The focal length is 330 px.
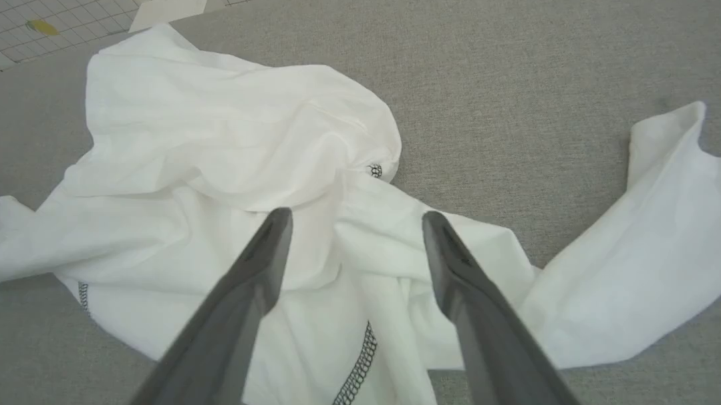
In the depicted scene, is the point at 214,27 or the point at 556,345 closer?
the point at 556,345

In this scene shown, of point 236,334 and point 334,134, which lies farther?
point 334,134

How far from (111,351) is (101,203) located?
100mm

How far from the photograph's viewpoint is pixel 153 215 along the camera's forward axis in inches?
8.19

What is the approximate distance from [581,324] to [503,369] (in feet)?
0.411

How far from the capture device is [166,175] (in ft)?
0.693

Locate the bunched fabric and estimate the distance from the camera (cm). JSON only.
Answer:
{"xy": [218, 135], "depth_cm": 22.6}

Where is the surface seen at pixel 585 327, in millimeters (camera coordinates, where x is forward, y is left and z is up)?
(159, -106, -59)

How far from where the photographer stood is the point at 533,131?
0.226m

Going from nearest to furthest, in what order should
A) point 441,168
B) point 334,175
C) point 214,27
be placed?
point 334,175
point 441,168
point 214,27

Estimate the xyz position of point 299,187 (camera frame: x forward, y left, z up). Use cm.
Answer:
(20.3, 3.8, 0.9)

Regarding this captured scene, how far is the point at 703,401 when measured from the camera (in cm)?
16.7

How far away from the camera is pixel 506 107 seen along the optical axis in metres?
0.236

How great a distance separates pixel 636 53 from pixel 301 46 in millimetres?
267

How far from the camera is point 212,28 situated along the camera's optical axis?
33.6cm

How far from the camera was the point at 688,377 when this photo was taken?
0.171 meters

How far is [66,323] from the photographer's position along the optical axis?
0.735 feet

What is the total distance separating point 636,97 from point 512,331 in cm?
24.6
